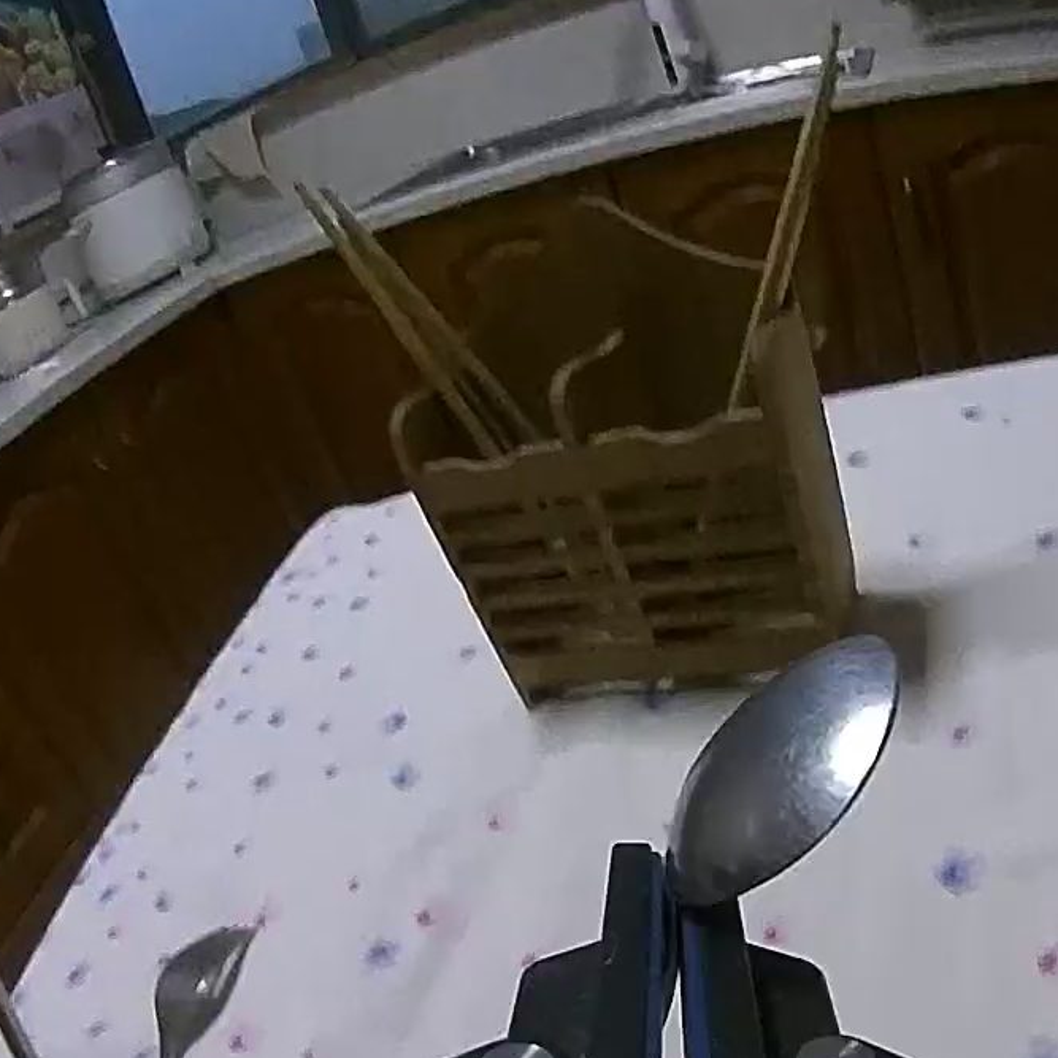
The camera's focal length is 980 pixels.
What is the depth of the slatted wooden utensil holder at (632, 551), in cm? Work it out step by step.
True size ≈ 13.3 cm
Opposite edges: (592, 347), (662, 681)
Size in pixels = √((662 − 592)² + (681 − 347)²) = 341 px
Depth = focal length × true size ÷ size in pixels = 980 × 13.3 ÷ 341 = 38.2 cm
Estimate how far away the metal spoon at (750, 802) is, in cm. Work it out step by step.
True size ≈ 3.5 cm
Opposite edges: (671, 881), (896, 657)
Size in pixels = √((896 − 671)² + (881 − 657)²) = 317 px
Depth = focal length × true size ÷ size in pixels = 980 × 3.5 ÷ 317 = 10.8 cm
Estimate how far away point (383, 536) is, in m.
0.60
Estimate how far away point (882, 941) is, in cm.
27.4
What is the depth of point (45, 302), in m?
1.39
